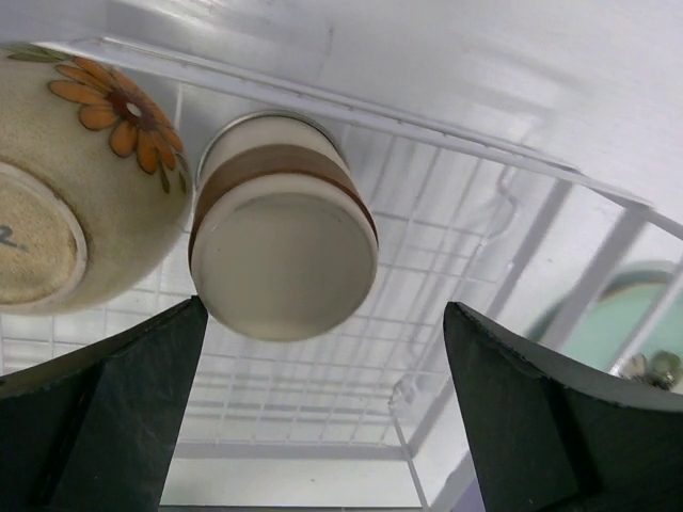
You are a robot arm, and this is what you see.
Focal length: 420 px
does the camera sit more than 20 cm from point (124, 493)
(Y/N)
N

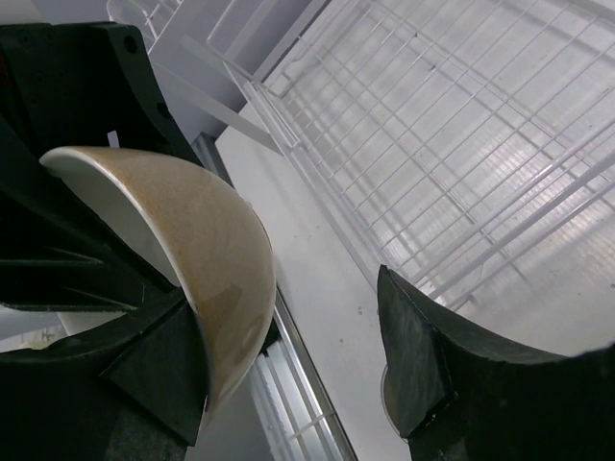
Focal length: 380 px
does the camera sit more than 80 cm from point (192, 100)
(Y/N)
N

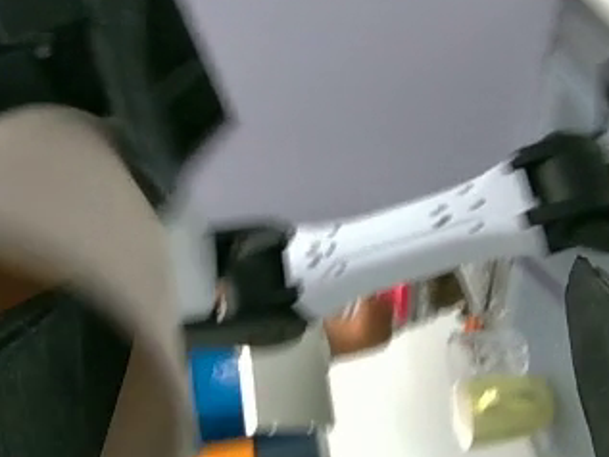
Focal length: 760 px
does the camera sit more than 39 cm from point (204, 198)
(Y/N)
Y

